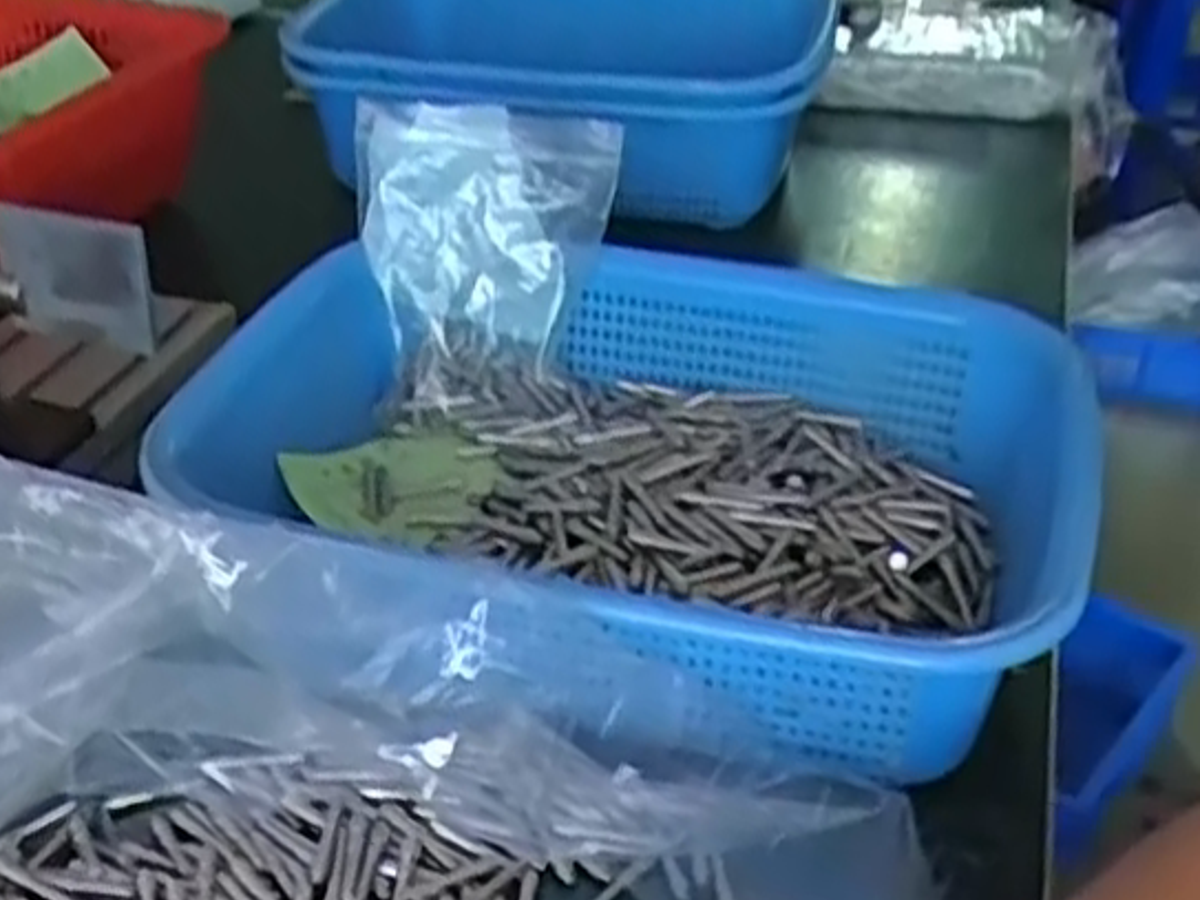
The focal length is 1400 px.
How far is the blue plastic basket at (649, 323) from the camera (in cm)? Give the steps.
Edges: (280, 291), (1087, 605)
Physical size ≈ 29.8 cm
Size in pixels = √((1087 - 280)² + (605 - 291)²) = 866 px
Distance from the camera = focal length · physical size / size in pixels = 1400 · 29.8 / 866 = 48.2 cm
